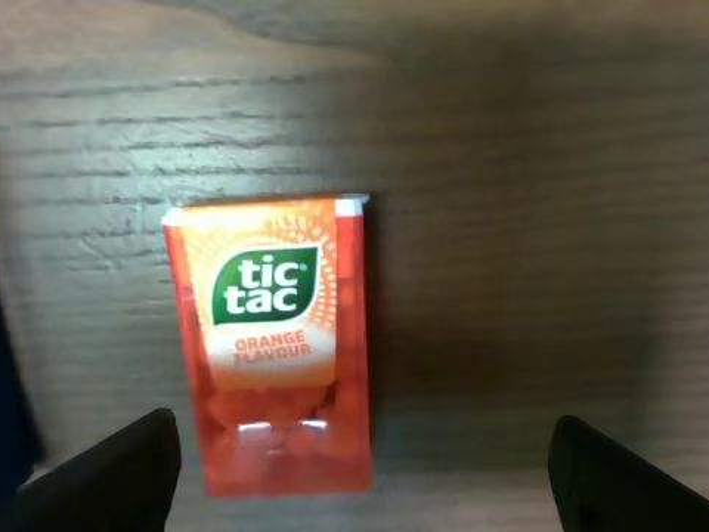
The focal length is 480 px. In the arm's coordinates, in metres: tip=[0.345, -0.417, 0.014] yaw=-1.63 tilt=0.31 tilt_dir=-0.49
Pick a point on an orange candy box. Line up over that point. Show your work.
Orange candy box: pixel (276, 340)
Where the gripper would land: (353, 426)
Gap right in the image: about -0.016 m
Gap up in the image: about 0.020 m
Image right, in the arm's axes = (cos(yaw), sin(yaw)) = (cos(-1.63), sin(-1.63)) = (-0.059, -0.998)
Image up, in the arm's axes = (-sin(yaw), cos(yaw)) = (0.998, -0.059)
Move = gap right * image right + gap up * image up = -0.016 * (-0.059, -0.998) + 0.020 * (0.998, -0.059) = (0.021, 0.015) m
Target = tip + move = (0.345, -0.417) + (0.021, 0.015) = (0.366, -0.402) m
Length of the move = sqrt(0.021^2 + 0.015^2) = 0.026 m
Already lined up (within 0.02 m)? 0.026 >= 0.02, so no
